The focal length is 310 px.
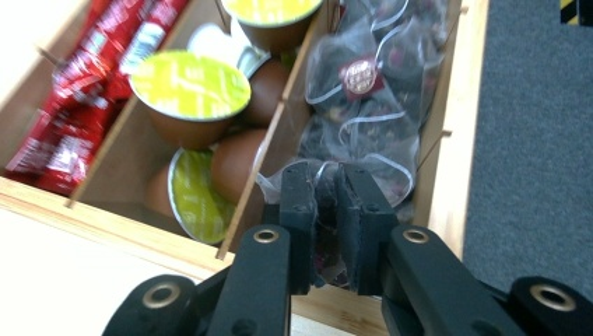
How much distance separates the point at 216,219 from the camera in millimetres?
154

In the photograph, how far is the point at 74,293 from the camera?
18.3cm

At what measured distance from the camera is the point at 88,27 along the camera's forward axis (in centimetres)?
16.6

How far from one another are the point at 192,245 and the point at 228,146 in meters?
0.055

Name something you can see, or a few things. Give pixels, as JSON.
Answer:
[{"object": "mesh tea bag", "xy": [364, 136]}]

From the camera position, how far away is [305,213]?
0.076m

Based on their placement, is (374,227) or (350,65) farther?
(350,65)

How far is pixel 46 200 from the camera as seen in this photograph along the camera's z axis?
0.126 metres

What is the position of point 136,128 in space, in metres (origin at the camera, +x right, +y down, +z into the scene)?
(-0.077, -0.019, 0.147)

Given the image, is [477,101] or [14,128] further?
[14,128]

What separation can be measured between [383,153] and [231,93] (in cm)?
8.0

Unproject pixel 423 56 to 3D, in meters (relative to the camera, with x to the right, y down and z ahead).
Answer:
(0.061, -0.053, 0.146)

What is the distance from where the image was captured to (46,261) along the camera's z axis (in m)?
0.193

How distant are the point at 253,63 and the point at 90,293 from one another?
0.169m

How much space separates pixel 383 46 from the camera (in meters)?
0.158

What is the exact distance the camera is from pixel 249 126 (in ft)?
0.536

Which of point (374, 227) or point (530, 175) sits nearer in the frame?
point (374, 227)

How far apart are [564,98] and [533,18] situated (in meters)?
0.321
